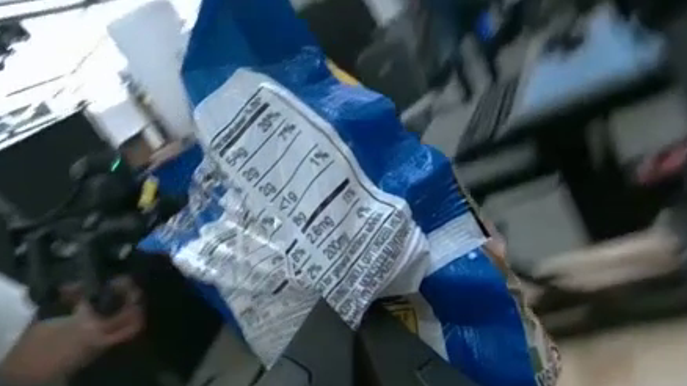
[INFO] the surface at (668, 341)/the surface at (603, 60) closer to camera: The surface at (668, 341)
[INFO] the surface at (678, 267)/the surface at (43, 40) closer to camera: The surface at (678, 267)
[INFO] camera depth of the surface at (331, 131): 10.4 centimetres
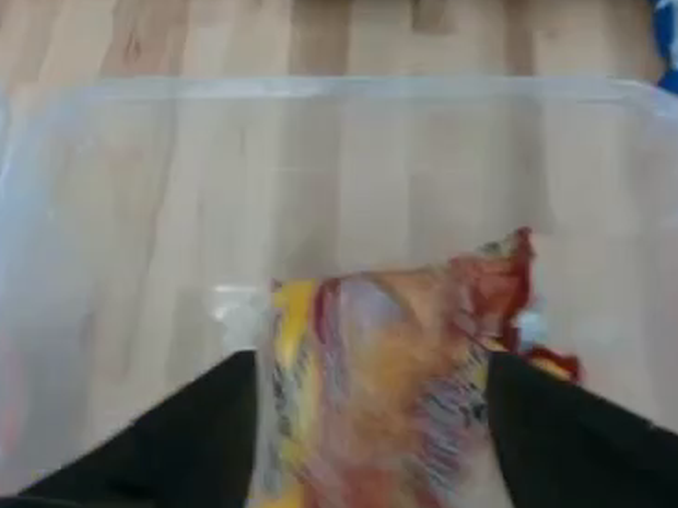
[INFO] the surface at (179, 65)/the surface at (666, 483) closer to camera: The surface at (666, 483)
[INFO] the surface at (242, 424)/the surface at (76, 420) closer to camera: The surface at (242, 424)
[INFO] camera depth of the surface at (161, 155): 40.3 centimetres
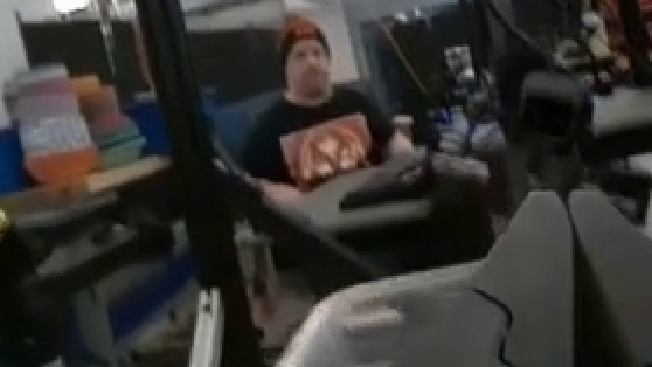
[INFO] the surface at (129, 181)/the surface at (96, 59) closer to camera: The surface at (129, 181)
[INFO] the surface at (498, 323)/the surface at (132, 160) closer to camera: The surface at (498, 323)
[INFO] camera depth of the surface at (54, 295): 102.2 centimetres
